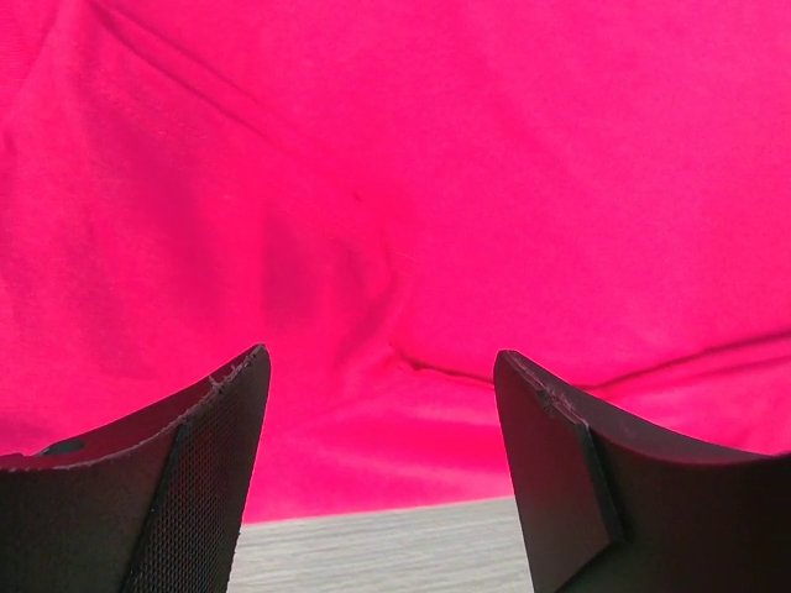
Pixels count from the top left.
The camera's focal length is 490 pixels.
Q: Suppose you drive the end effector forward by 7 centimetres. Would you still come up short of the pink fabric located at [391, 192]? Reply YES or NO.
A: YES
